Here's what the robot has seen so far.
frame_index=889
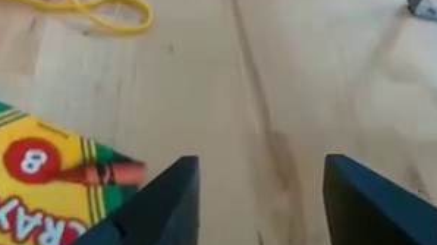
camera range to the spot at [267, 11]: 27.9 centimetres.
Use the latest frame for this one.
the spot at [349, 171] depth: 9.7 centimetres.
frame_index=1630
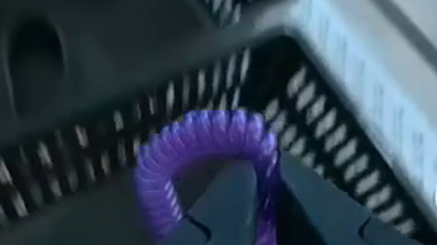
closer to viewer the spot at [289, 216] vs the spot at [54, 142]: The spot at [289, 216].
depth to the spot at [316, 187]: 8.8 centimetres.
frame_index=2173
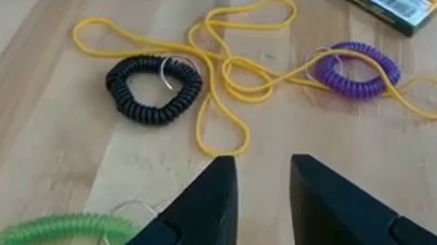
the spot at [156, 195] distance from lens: 22.8 centimetres.
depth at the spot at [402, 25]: 33.7 centimetres.
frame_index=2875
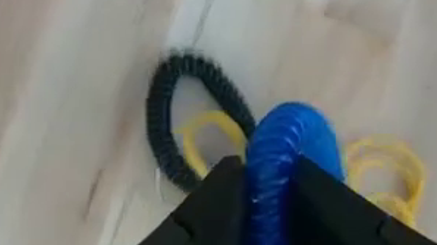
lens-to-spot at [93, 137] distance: 19.1 centimetres.
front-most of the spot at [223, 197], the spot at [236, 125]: The spot at [223, 197].
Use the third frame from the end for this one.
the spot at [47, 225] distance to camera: 21.4 centimetres.
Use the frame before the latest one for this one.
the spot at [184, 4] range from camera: 32.8 centimetres.
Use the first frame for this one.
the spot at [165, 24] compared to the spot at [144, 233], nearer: The spot at [144, 233].
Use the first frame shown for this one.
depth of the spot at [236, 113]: 21.6 centimetres.
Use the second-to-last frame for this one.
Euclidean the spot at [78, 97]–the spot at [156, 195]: 7.5 centimetres.
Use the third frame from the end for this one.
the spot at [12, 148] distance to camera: 17.5 centimetres.
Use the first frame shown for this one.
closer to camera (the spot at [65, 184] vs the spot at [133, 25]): The spot at [65, 184].
